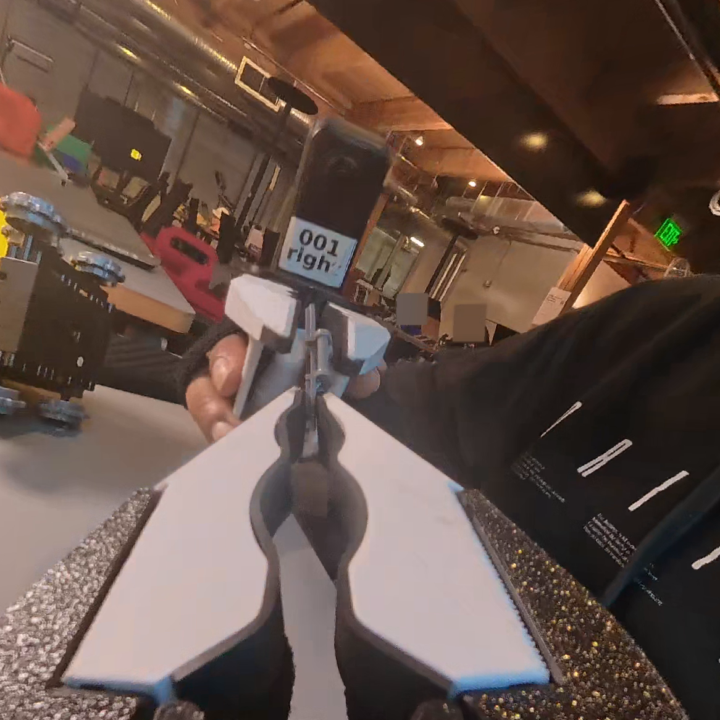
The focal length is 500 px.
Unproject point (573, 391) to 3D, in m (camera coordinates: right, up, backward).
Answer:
(0.147, -0.028, -0.365)

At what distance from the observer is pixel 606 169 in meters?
5.012

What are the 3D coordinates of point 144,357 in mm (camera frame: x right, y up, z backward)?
(-245, -3, -548)

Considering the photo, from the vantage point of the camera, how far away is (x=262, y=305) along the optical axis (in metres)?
0.179

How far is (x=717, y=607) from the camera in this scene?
221 mm

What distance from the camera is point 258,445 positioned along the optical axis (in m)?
0.106

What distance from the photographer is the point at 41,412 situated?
35.0 cm

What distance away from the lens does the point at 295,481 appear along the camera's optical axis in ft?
1.299

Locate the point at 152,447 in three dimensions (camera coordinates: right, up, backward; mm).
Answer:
(-179, -78, -402)

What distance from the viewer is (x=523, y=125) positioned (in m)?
4.691

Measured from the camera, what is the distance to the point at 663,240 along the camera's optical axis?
5.274 metres

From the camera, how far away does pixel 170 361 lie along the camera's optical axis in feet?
1.890
